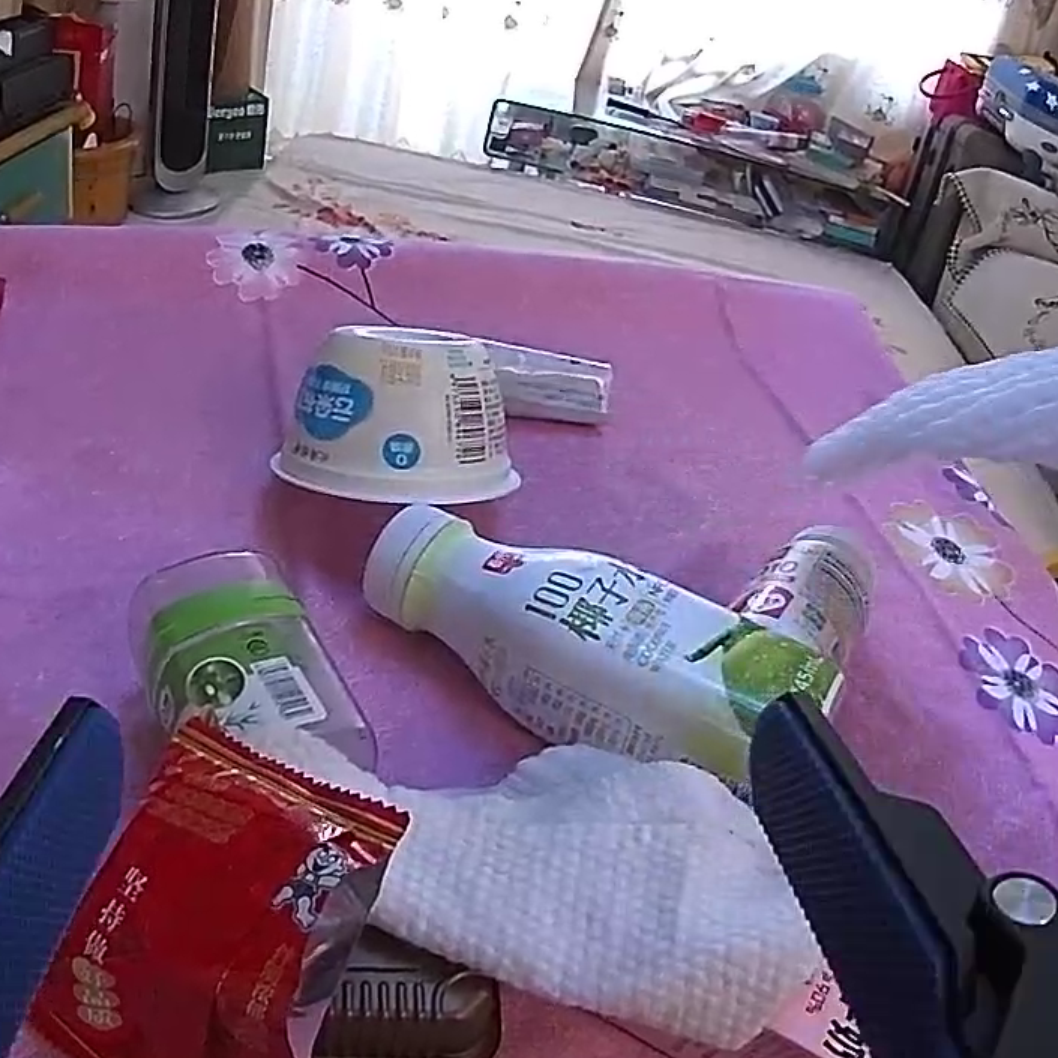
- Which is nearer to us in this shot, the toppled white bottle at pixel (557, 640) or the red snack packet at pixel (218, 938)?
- The red snack packet
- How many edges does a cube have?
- A cube has twelve edges.
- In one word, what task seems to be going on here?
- Tidying
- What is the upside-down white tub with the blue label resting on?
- It is resting on a pink cloth with a flower pattern.
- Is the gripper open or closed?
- It is open.
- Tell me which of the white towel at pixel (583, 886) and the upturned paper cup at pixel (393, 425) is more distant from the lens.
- The upturned paper cup
